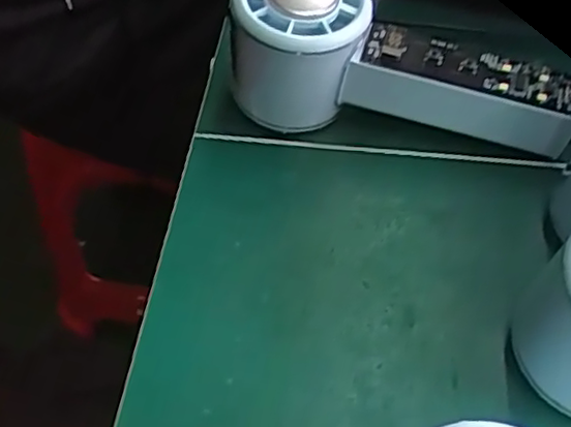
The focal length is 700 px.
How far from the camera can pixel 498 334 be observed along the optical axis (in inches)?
10.71

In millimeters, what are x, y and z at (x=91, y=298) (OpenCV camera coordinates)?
(-266, 116, 961)

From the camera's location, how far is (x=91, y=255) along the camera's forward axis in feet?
2.996

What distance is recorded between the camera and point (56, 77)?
563 mm

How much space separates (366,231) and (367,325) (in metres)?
0.042

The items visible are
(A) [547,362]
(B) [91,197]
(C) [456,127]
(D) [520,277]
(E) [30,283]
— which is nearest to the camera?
(A) [547,362]

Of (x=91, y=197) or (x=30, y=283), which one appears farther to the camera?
(x=30, y=283)

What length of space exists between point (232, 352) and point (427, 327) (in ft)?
0.251

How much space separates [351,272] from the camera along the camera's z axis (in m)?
0.284

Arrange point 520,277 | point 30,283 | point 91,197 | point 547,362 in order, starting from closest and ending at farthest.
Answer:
point 547,362
point 520,277
point 91,197
point 30,283

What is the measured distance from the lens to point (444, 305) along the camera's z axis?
280mm

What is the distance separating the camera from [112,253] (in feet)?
2.970

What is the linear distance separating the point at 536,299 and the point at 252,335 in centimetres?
10.8

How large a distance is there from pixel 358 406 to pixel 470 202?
105mm

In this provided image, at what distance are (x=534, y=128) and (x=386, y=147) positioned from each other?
0.064 m

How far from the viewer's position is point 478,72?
306mm

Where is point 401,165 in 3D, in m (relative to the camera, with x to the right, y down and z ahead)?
(0.052, -0.021, 0.318)

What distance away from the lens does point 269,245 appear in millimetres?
290

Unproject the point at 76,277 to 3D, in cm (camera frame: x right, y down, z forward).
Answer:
(-28.1, 8.6, 93.8)

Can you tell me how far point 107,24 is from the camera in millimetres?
555

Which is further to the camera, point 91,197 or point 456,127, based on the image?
point 91,197

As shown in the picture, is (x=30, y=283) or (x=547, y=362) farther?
(x=30, y=283)

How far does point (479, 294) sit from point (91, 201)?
2.072ft
